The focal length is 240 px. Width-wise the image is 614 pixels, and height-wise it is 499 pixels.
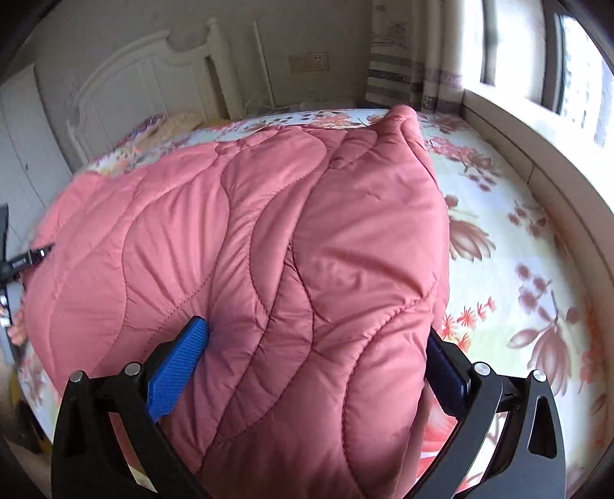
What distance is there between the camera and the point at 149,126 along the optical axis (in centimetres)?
80.4

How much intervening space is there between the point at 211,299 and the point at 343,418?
8.4cm

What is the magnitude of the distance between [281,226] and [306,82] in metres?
1.076

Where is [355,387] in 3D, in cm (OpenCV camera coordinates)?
(1.5, 4.3, 6.7)

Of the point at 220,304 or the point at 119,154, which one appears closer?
the point at 220,304

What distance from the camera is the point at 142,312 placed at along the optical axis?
0.111 meters

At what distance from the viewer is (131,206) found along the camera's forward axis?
141 millimetres

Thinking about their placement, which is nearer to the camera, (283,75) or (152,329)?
(152,329)

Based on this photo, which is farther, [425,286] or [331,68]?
[331,68]

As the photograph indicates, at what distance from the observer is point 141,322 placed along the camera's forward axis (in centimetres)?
10.8

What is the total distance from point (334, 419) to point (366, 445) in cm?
1.4

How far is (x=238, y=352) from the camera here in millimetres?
89

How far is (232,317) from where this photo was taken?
3.91 inches

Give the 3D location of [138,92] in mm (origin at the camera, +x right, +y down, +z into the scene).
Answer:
(-954, -905, 833)

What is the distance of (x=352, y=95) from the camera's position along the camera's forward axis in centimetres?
89.5

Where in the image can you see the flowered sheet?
(517, 238)

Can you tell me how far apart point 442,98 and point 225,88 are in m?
0.975

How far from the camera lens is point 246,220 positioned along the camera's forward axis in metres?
0.126
